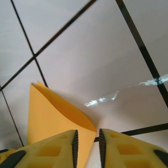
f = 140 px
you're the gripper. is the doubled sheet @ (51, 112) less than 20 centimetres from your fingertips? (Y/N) Y
